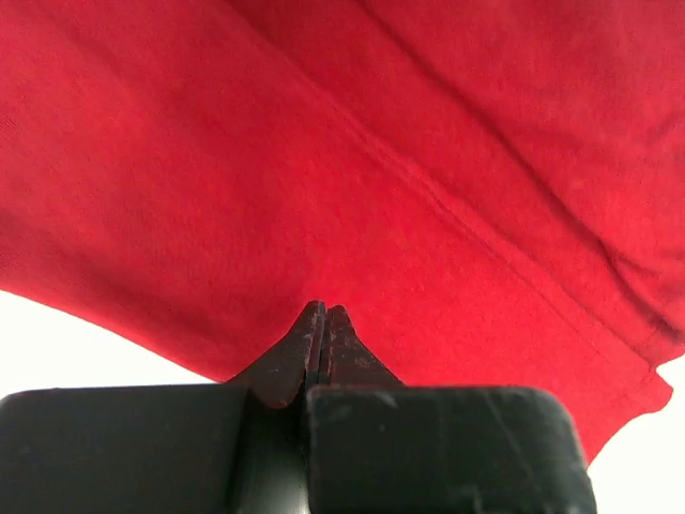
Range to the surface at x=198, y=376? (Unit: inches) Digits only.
6.9
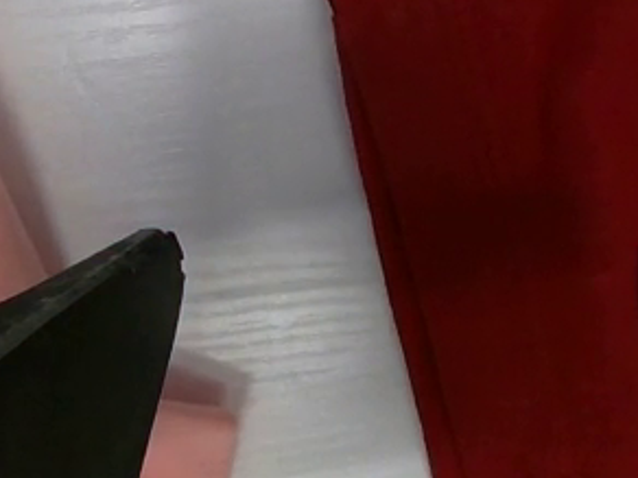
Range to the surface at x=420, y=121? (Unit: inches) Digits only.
6.4
